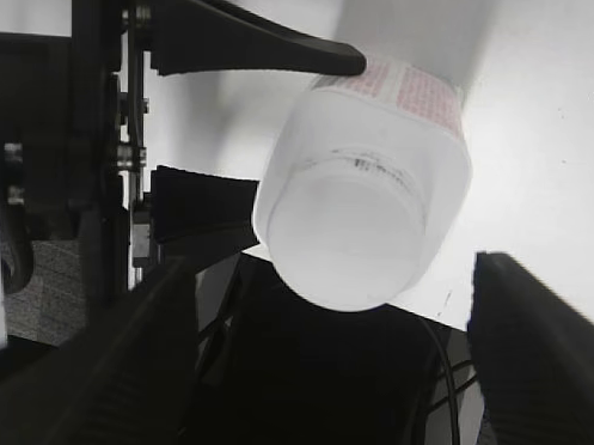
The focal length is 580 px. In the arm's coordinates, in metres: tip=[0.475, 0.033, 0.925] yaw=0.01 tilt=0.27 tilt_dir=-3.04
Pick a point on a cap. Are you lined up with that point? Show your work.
Cap: pixel (356, 235)
Where the gripper would land: (359, 240)
Error right in the picture ≈ -0.001 m
Error up in the picture ≈ 0.001 m
Picture right, in the arm's axes = (cos(yaw), sin(yaw)) = (cos(0.01), sin(0.01)) = (1.000, 0.010)
Picture up, in the arm's axes = (-sin(yaw), cos(yaw)) = (-0.010, 1.000)
Move = error right × picture right + error up × picture up = -0.001 × (1.000, 0.010) + 0.001 × (-0.010, 1.000) = (-0.001, 0.001) m
New position = tip + move = (0.475, 0.033) + (-0.001, 0.001) = (0.474, 0.034) m
Length of the move = √((-0.001)² + 0.001²) = 0.001 m
Lined up (within 0.02 m)? 0.001 < 0.02, so yes
